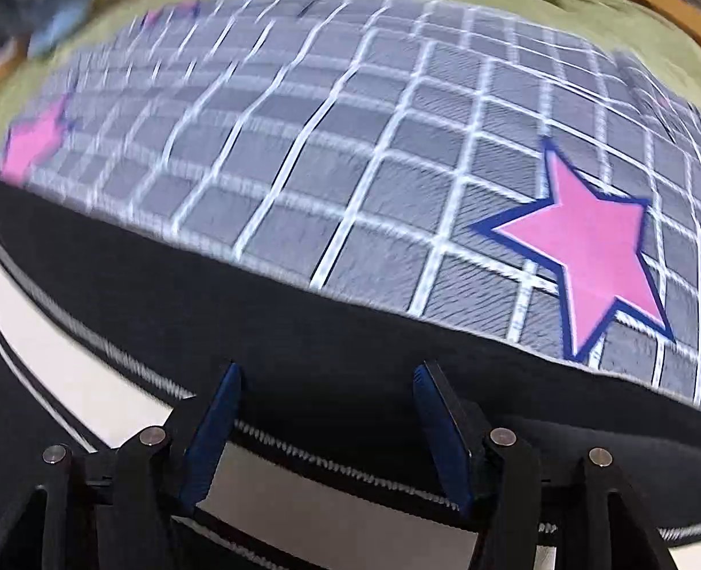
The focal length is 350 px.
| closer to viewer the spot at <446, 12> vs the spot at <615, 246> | spot at <615, 246> |
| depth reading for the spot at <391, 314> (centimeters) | 13 |
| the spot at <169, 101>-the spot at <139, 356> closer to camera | spot at <139, 356> |
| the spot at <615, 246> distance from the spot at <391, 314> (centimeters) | 12 |
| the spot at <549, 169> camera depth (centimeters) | 15 |
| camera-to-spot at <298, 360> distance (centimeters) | 12 |
